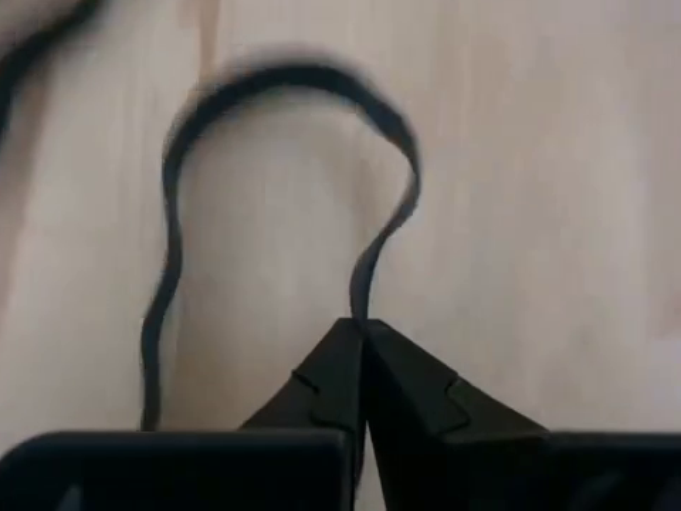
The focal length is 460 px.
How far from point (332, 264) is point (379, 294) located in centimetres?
1.5

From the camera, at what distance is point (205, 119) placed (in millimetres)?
135

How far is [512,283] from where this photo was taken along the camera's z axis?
0.439 ft

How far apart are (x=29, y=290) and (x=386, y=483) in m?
0.10

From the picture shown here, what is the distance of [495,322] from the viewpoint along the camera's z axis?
13.0cm

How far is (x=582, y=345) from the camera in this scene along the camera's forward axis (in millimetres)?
132

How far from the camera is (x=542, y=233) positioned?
0.14 metres

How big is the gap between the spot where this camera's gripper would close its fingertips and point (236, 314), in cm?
3.5

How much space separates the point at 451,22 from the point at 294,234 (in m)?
0.09

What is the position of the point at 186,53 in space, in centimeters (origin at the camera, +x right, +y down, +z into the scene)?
(-4.8, -6.3, 13.9)

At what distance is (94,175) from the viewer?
0.416ft

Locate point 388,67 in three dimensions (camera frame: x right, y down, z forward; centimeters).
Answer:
(1.5, -6.0, 14.7)

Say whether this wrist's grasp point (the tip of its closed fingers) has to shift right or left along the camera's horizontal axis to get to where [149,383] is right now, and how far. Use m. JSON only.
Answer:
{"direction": "left", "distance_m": 0.053}

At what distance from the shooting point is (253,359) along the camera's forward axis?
0.12 m

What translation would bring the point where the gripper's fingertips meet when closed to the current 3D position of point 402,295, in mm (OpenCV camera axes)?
(13, -8, 19)

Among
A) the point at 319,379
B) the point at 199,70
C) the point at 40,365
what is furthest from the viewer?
the point at 199,70

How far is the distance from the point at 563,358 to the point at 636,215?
0.168 feet

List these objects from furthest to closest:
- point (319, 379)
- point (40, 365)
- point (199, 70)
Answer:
point (199, 70)
point (40, 365)
point (319, 379)

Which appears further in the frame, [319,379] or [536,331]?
[536,331]

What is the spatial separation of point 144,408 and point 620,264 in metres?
0.14

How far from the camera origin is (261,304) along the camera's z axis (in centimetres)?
12.4

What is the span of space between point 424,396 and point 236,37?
125 millimetres

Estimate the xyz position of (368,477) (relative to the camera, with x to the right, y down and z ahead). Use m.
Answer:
(0.007, 0.057, 0.117)

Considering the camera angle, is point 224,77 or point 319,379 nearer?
point 319,379

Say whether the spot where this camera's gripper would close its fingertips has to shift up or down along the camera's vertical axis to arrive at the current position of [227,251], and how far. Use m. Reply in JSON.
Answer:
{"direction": "up", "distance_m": 0.020}

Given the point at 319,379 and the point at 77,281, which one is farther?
the point at 77,281

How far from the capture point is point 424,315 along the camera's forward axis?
0.13m
